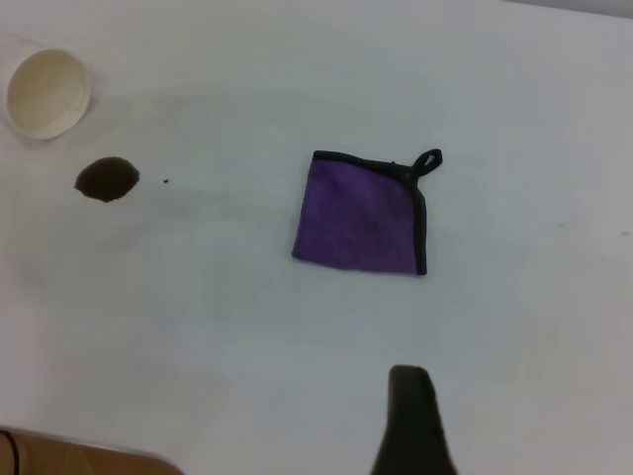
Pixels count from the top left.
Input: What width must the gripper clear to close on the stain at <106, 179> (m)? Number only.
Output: 0.051
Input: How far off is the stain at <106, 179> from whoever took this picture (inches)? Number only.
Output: 22.5
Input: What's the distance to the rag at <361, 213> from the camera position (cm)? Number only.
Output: 55.0
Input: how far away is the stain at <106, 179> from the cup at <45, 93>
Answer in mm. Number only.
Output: 110
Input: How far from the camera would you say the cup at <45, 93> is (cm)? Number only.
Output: 59.3
